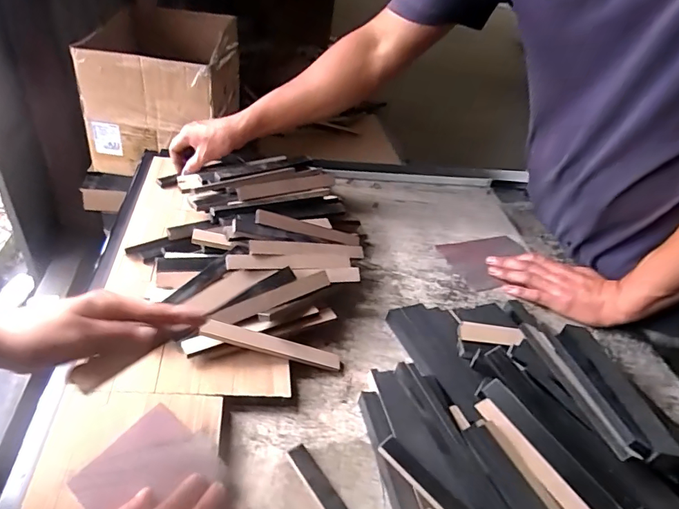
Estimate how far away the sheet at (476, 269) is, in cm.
71.8
